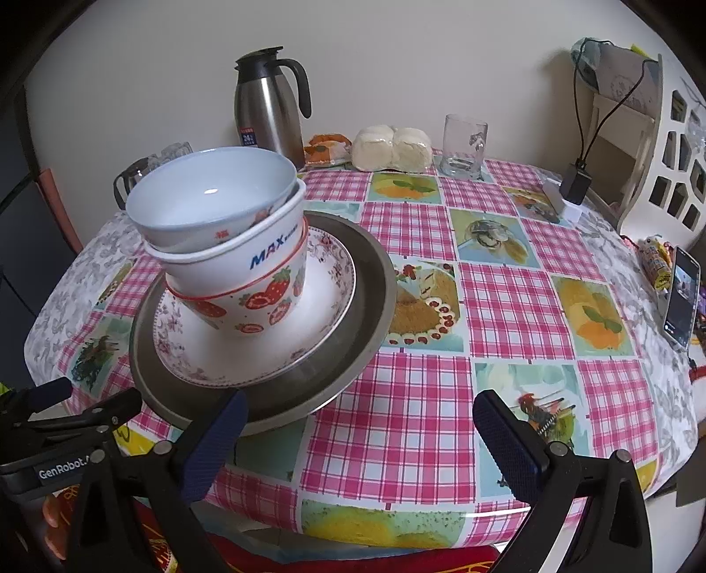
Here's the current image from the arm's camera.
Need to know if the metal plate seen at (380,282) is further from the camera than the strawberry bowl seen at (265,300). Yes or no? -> yes
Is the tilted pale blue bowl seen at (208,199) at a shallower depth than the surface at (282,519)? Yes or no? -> no
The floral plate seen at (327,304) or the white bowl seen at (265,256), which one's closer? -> The white bowl is in front.
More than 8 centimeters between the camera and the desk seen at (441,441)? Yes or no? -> yes
